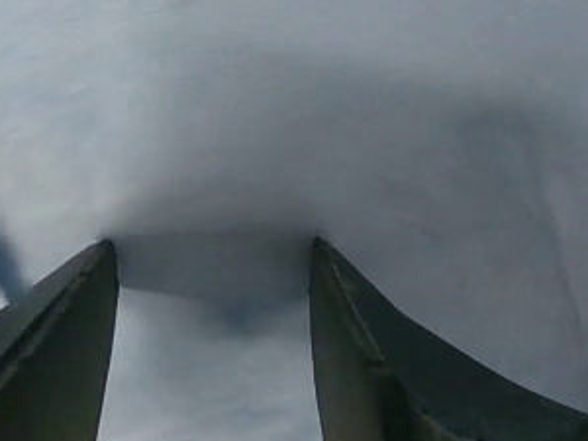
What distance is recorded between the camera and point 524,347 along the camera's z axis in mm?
161

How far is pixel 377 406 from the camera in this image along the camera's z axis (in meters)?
0.079

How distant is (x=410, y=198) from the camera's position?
14.7cm

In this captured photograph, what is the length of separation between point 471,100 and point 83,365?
78 millimetres

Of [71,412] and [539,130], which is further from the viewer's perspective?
[539,130]

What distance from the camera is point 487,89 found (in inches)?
5.27

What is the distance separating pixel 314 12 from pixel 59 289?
62 millimetres

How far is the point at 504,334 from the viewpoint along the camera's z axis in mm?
160

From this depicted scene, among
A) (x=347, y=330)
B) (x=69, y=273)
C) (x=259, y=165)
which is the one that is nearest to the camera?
(x=347, y=330)

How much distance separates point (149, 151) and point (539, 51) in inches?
2.88

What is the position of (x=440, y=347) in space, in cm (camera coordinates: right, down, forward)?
(1.8, 1.5, 9.6)

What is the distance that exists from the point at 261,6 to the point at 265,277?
57 mm

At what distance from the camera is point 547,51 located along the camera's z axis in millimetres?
129

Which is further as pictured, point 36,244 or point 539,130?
point 36,244

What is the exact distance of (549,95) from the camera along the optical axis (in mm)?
133

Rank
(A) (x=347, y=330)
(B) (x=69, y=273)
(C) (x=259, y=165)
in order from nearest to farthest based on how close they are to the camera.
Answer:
(A) (x=347, y=330) → (B) (x=69, y=273) → (C) (x=259, y=165)

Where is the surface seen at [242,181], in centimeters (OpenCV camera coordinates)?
(-1.0, -0.8, 15.0)

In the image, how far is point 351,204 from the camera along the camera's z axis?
14.9cm

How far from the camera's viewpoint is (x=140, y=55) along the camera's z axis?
0.455ft

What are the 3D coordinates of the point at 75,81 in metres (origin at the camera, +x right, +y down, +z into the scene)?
(-0.042, -0.027, 0.143)

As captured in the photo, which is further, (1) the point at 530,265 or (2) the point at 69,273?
(1) the point at 530,265

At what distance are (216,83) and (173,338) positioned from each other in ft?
0.203

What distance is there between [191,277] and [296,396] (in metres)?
0.038
